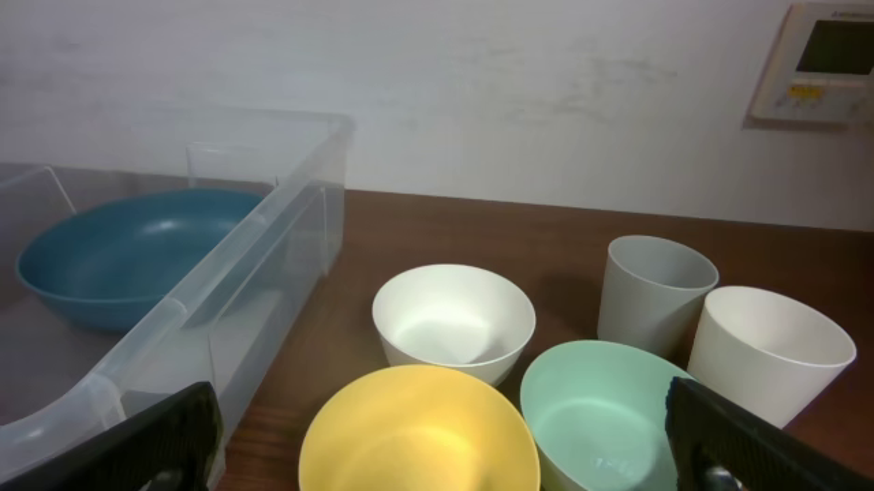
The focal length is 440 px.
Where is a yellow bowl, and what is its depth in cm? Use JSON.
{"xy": [417, 430], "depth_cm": 27.9}
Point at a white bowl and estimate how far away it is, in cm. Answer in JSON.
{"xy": [454, 314], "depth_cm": 38.0}
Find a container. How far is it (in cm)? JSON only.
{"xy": [228, 304], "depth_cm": 22.6}
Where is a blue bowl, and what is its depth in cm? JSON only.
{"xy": [101, 266], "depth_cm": 39.6}
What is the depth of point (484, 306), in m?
0.373
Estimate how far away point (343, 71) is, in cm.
55.6
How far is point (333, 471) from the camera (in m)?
0.242
